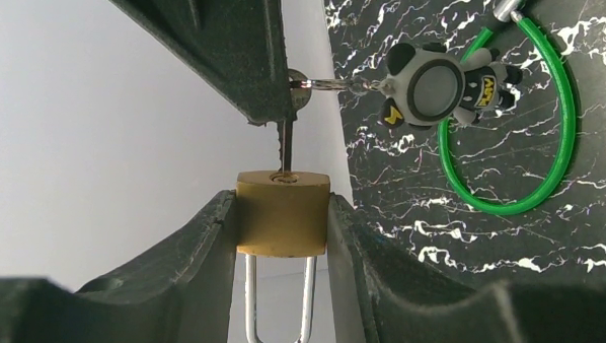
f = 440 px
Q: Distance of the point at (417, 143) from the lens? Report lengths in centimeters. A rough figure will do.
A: It's 66 centimeters away.
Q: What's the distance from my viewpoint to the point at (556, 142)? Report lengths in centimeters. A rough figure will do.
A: 46 centimeters, roughly.
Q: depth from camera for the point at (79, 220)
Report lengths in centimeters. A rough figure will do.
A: Around 66 centimeters.
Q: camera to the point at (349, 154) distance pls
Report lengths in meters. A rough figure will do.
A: It's roughly 0.84 meters from the lens.
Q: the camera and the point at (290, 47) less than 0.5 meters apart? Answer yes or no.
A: no
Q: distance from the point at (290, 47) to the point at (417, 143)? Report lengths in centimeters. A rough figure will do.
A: My estimate is 35 centimeters.
